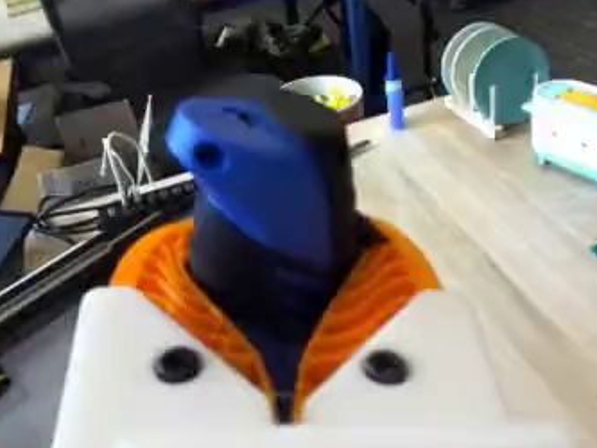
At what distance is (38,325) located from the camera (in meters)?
0.28

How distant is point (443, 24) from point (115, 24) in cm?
207.4

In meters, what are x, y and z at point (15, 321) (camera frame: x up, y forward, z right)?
(-0.041, 0.276, -0.120)

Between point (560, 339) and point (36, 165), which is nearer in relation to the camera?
point (560, 339)

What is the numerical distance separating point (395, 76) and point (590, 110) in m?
0.32

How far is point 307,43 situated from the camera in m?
2.57

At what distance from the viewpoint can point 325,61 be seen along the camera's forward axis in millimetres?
2571

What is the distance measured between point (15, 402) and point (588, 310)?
21.12 inches

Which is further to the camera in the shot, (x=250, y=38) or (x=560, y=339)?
(x=250, y=38)

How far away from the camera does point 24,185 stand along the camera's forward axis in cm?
116.2

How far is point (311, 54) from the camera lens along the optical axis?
101.42 inches

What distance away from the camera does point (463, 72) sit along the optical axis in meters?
0.92

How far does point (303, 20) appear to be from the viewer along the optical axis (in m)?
2.84

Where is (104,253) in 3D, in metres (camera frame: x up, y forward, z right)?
(-0.014, 0.308, -0.091)

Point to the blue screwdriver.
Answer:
(266, 198)

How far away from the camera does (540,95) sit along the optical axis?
2.616ft

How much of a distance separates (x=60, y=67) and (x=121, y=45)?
0.25 m

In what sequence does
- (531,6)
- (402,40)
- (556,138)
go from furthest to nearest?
(531,6), (402,40), (556,138)
